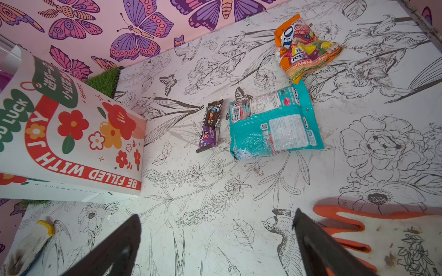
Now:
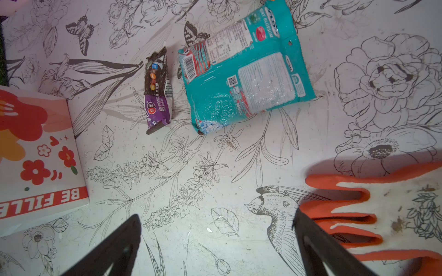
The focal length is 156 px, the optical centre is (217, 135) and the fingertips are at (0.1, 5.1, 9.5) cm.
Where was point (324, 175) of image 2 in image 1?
[327, 205]
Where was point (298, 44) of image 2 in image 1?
[312, 111]
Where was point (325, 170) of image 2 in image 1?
[330, 203]
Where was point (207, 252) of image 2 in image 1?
[224, 257]
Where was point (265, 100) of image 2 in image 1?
[286, 143]
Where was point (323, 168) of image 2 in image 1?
[328, 202]
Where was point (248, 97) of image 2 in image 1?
[274, 139]
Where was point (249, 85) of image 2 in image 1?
[276, 131]
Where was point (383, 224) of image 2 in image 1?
[377, 255]
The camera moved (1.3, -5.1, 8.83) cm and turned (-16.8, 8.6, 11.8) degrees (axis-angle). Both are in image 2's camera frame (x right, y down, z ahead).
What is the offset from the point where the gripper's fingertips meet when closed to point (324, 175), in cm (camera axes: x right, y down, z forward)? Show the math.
In image 1: (327, 205)
Lens distortion: small, but non-square pixels can throw off triangulation
Estimated depth ≈ 17.6 cm
Right of the camera ≈ 12.2 cm
Down from the camera ≈ 4.3 cm
From the fingertips = (right, down, depth) − fingertips = (12.2, 4.3, 17.6) − (0.1, 5.1, 9.5) = (12.1, -0.8, 8.1) cm
Is that point where the fingertips would close? no
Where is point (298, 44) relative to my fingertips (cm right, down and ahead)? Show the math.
In image 1: (312, 111)
Lens distortion: small, but non-square pixels can throw off triangulation
Estimated depth ≈ 20.0 cm
Right of the camera ≈ 10.4 cm
Down from the camera ≈ -10.9 cm
From the fingertips = (right, down, depth) − fingertips = (10.4, -10.9, 20.0) − (0.1, 5.1, 9.5) = (10.3, -16.0, 10.5) cm
Is that point where the fingertips would close? no
